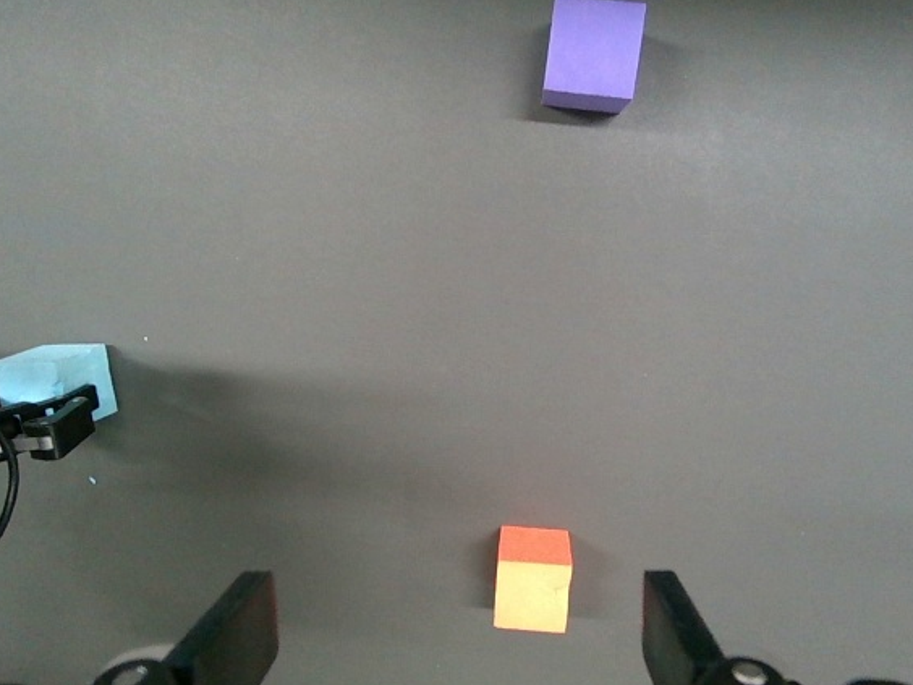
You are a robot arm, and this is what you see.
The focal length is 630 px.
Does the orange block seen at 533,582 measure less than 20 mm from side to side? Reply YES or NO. NO
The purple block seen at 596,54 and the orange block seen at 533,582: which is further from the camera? The orange block
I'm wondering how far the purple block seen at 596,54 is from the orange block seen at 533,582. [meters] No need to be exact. 0.39 m
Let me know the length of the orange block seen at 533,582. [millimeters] 84 mm
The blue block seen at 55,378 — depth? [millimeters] 492 mm
